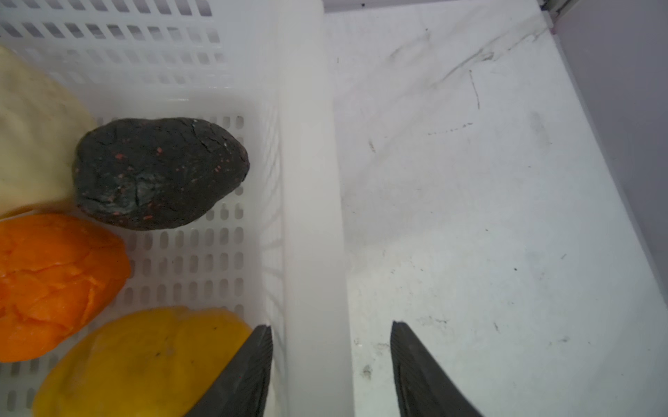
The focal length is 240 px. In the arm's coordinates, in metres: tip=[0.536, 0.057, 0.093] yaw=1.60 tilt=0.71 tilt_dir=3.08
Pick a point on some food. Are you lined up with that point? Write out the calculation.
Food: pixel (158, 173)
Going straight down, the gripper lands at: (327, 335)
Offset right in the image ≈ -0.074 m
Offset up in the image ≈ 0.063 m
Image right, in the arm's axes = (cos(yaw), sin(yaw)) = (cos(1.60), sin(1.60)) = (-0.029, 1.000)
Image up, in the arm's axes = (-sin(yaw), cos(yaw)) = (-1.000, -0.029)
Move = offset right * image right + offset up * image up = -0.074 * (-0.029, 1.000) + 0.063 * (-1.000, -0.029) = (-0.061, -0.076) m
Goal = tip + move = (0.536, 0.057) + (-0.061, -0.076) = (0.475, -0.019) m
Distance to move = sqrt((-0.061)^2 + (-0.076)^2) = 0.097 m
Lined up (within 0.02 m)? 0.097 >= 0.02, so no
